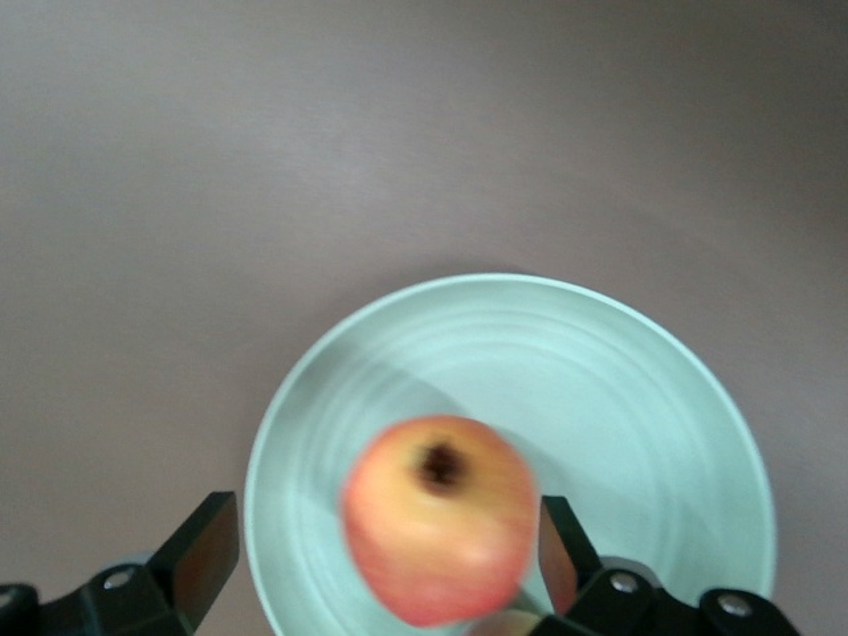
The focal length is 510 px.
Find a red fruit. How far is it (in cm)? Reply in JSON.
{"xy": [444, 537], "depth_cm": 18.4}
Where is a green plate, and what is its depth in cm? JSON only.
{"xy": [623, 399], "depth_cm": 23.2}
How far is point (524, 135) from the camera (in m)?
0.240
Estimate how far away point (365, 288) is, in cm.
25.2
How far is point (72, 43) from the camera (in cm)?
26.6
